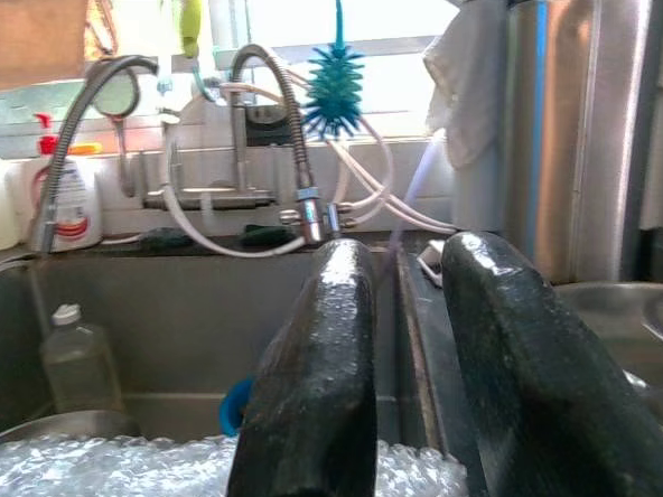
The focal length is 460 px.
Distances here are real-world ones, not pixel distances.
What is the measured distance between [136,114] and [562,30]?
1.830ft

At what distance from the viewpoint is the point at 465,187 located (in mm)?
459

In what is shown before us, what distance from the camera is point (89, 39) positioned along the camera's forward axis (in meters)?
0.61

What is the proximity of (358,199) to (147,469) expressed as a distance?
1.548 ft

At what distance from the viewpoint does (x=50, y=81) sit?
2.088ft

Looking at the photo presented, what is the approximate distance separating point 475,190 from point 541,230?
0.11m

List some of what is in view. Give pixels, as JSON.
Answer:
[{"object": "clear bottle", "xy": [77, 359]}]

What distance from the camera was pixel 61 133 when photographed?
46.7 centimetres

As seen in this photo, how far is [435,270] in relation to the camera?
432 millimetres

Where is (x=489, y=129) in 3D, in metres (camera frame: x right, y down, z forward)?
(0.152, -0.115, 0.427)

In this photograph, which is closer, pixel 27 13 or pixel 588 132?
pixel 588 132

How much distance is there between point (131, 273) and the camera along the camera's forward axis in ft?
1.98

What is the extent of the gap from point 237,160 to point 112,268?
224 mm

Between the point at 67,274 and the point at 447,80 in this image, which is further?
the point at 67,274

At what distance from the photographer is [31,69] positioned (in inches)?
24.69

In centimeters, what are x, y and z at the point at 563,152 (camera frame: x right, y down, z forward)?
(17.9, -7.4, 34.1)

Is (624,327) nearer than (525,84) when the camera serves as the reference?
Yes

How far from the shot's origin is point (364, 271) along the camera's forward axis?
0.269 feet
